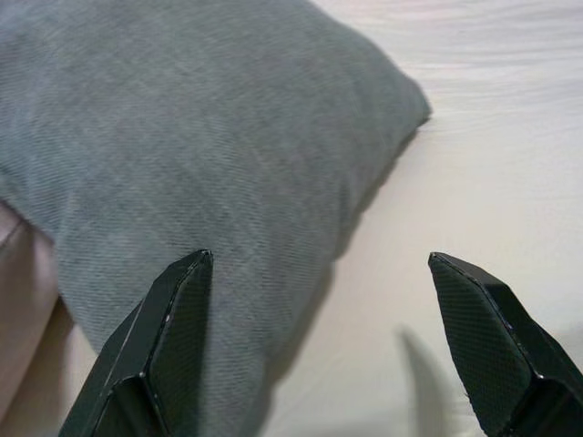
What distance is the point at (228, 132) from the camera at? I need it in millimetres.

The distance from the camera to the point at (228, 132) is 123 millimetres.

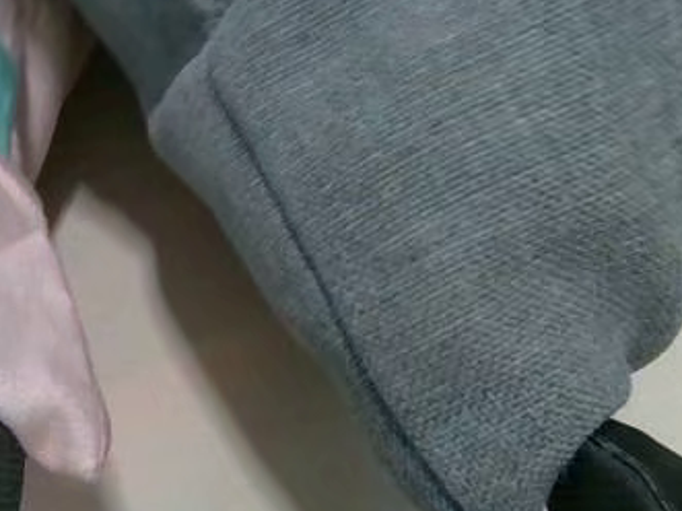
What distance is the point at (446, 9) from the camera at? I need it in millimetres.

The distance from the camera to the point at (446, 9) is 103 millimetres.

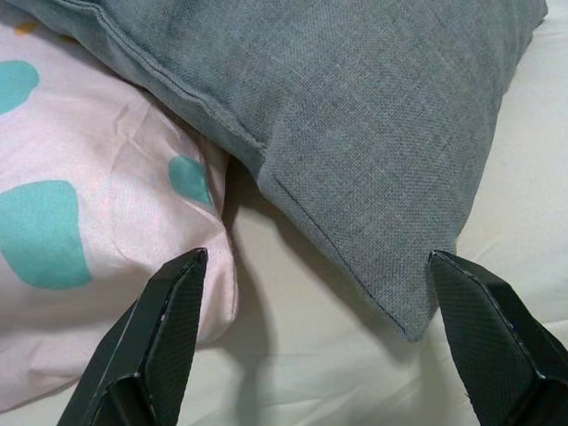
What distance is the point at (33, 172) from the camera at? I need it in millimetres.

The distance from the camera to the point at (33, 172) is 144 millimetres.

